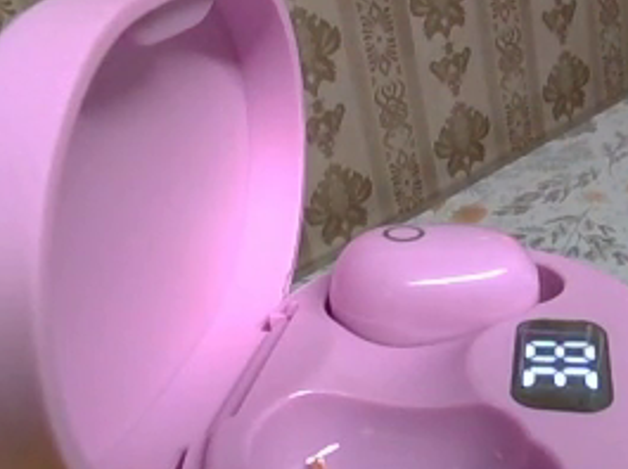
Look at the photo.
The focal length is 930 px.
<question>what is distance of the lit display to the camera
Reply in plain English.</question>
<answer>Somewhere near 8.0 cm.</answer>
